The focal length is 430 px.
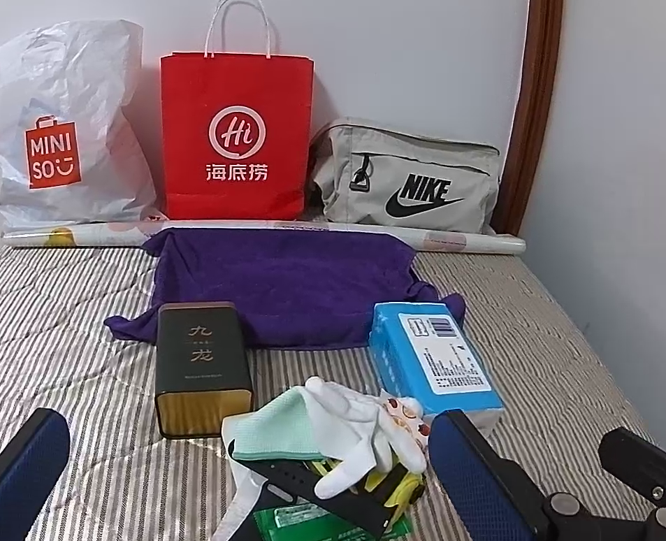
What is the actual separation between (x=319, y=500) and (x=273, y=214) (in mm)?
505

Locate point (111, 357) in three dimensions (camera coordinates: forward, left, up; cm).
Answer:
(40.3, 23.2, -9.2)

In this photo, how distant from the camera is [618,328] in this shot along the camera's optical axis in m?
0.653

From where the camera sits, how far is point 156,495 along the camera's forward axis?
28.6 centimetres

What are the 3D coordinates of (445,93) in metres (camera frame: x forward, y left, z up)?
(0.795, -0.238, 0.352)

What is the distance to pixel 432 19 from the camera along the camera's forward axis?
70.9 centimetres

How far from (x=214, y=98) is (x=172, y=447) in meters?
0.483

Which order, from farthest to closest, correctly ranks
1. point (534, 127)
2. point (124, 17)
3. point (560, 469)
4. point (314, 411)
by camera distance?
point (534, 127), point (124, 17), point (560, 469), point (314, 411)

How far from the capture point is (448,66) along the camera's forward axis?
0.766m

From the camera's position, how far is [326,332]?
0.465 metres

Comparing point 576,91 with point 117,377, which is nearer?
point 117,377

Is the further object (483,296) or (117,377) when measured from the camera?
(483,296)

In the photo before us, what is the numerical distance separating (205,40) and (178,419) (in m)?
0.607

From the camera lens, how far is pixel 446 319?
45.7 cm

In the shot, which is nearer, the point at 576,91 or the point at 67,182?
the point at 67,182

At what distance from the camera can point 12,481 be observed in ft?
0.204

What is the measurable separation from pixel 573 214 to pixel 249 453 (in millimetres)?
772

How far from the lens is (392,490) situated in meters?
0.299

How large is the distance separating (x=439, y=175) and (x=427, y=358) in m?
0.411

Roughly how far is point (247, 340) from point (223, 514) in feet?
0.665

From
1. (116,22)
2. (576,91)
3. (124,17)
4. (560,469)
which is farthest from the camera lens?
(576,91)

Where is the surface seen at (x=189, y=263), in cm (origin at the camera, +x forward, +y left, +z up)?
(55.6, 19.3, 1.1)

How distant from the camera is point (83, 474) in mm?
281
